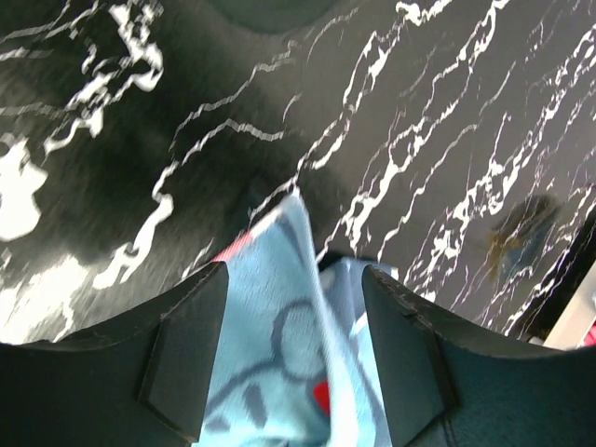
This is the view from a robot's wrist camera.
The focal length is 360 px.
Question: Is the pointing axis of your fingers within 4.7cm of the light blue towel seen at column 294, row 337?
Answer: No

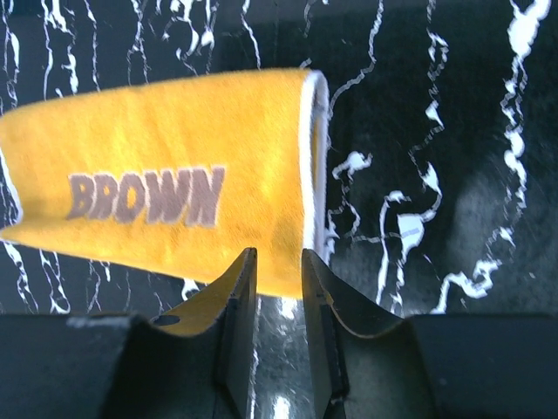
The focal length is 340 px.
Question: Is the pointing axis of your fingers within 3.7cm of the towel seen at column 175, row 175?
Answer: No

